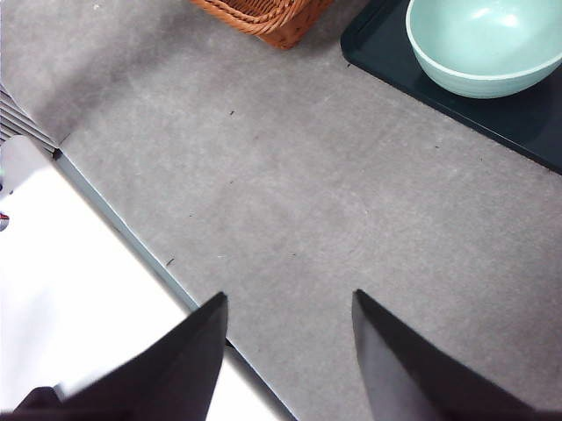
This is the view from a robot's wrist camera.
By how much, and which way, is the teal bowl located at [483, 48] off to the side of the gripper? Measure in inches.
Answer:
right: 6.5 in
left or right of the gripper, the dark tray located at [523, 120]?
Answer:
right
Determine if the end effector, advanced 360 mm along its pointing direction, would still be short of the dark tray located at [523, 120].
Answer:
no
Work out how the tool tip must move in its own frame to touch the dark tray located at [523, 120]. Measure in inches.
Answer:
right: 7.1 in; up: 1.0 in; forward: 8.0 in
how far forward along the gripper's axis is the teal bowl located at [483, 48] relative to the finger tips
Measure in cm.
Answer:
25.7 cm
